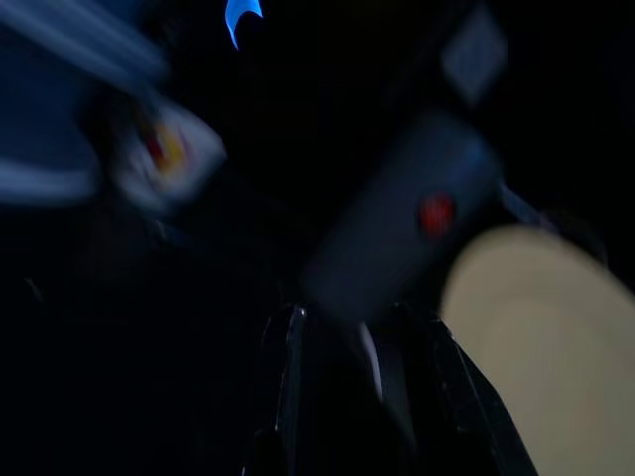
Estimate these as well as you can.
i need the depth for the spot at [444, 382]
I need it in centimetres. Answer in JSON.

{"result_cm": 7.6}

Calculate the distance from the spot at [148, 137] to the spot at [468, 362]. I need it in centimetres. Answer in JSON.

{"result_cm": 34.7}

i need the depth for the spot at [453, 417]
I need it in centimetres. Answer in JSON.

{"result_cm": 6.9}

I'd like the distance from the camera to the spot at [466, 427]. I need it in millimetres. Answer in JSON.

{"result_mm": 67}

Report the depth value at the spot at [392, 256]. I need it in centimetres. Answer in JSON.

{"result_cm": 43.5}

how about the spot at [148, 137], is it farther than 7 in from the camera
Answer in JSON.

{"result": true}

